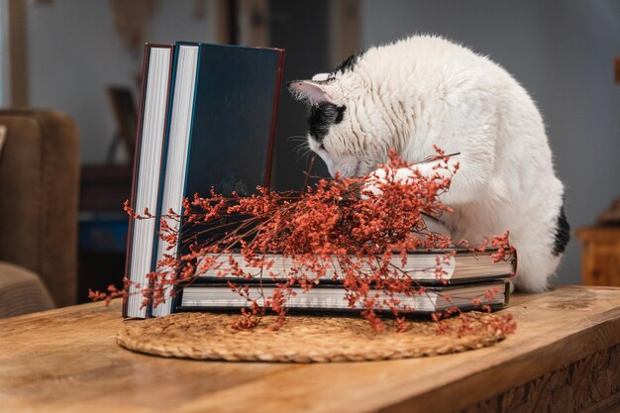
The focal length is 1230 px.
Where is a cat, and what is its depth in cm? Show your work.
Location: (453, 123)
Endpoints: (340, 65), (568, 226)
Size in the image = √((568 - 340)² + (226 - 65)²) = 279 px
Actual size ≈ 30.8 cm
Depth = focal length · actual size / size in the image = 1230 · 30.8 / 279 = 135.8 cm
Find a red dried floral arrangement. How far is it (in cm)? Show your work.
Location: (318, 243)
Endpoints: (92, 293), (505, 234)
Size in the image = √((505 - 92)² + (293 - 234)²) = 417 px
Actual size ≈ 39.3 cm
Depth = focal length · actual size / size in the image = 1230 · 39.3 / 417 = 115.9 cm
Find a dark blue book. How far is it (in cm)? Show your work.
Location: (219, 127)
Endpoints: (157, 315), (243, 48)
Size in the image = √((243 - 157)² + (315 - 48)²) = 281 px
Actual size ≈ 29.4 cm
Depth = focal length · actual size / size in the image = 1230 · 29.4 / 281 = 128.7 cm
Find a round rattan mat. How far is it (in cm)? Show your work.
Location: (296, 340)
Endpoints: (118, 337), (498, 340)
Size in the image = √((498 - 118)² + (340 - 337)²) = 380 px
Actual size ≈ 33.3 cm
Depth = focal length · actual size / size in the image = 1230 · 33.3 / 380 = 107.8 cm
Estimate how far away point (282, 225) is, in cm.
117.6
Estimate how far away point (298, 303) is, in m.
1.202
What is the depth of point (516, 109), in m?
1.363
